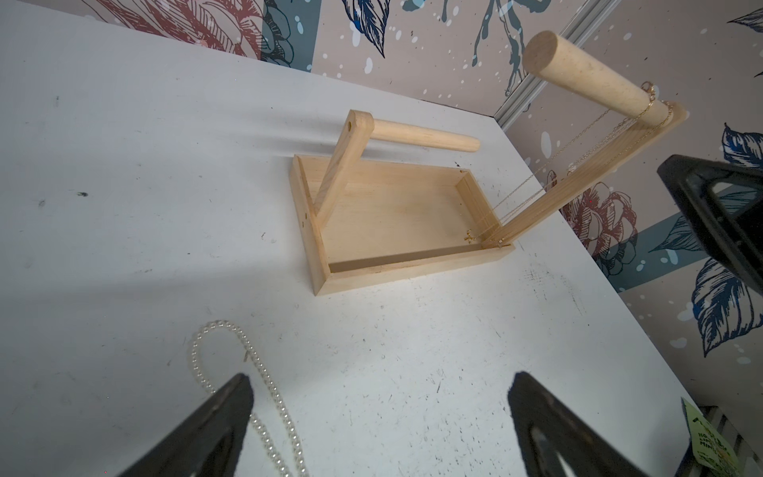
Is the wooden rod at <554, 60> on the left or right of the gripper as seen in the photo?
right
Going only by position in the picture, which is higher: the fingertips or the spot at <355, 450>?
the fingertips
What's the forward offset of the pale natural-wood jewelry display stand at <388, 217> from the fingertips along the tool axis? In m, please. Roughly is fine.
about 0.28 m
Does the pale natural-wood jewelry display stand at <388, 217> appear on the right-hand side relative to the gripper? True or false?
true
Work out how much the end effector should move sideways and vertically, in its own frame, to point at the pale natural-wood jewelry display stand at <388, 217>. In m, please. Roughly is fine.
0.01 m to the right; 0.06 m down
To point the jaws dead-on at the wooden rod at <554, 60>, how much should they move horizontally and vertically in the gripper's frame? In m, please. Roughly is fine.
0.08 m to the right; 0.10 m up
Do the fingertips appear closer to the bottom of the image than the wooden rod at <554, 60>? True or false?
true
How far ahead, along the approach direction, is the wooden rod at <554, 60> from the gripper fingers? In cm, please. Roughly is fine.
about 9 cm
